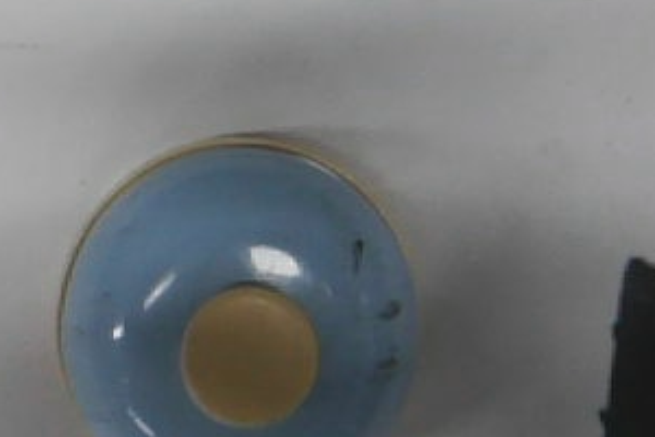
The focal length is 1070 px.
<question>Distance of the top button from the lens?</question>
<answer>about 155 mm</answer>
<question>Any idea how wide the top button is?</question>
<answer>about 20 mm</answer>
